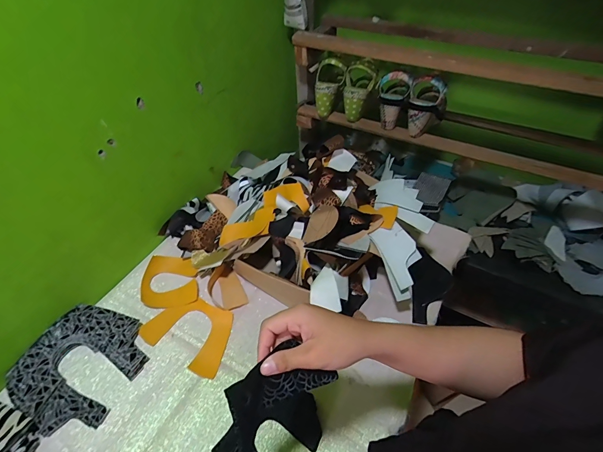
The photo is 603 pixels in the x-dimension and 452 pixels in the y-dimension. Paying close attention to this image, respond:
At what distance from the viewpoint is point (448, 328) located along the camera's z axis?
14.52 inches

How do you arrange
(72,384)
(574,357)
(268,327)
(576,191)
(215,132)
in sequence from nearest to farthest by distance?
(574,357), (268,327), (72,384), (215,132), (576,191)

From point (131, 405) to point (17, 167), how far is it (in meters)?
0.406

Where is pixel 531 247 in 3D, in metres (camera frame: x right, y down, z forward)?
(0.617, 0.058, 0.891)

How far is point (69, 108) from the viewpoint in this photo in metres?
0.504

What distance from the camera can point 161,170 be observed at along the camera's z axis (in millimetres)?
701

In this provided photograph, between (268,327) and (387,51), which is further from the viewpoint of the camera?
(387,51)

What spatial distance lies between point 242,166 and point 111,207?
1.307ft

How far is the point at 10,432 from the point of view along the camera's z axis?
1.599 ft

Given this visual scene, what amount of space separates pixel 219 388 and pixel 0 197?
1.445ft

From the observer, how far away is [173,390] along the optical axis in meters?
0.560

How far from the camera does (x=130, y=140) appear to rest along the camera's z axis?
0.610 meters

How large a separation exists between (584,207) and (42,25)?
1273mm

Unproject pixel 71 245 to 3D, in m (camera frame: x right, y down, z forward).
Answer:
(-0.411, 0.035, 0.588)

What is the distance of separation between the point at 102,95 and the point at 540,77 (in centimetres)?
79.9

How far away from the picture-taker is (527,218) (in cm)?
95.9

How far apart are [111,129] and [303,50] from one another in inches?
20.85

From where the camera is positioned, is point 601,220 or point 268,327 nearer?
point 268,327

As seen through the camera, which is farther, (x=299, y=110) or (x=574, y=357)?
(x=299, y=110)

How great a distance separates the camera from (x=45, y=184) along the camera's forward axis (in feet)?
1.697

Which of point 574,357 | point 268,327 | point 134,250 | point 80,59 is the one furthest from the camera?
point 134,250

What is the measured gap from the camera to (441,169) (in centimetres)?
120.3

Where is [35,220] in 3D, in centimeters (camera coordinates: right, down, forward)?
(-42.3, -0.8, 52.2)
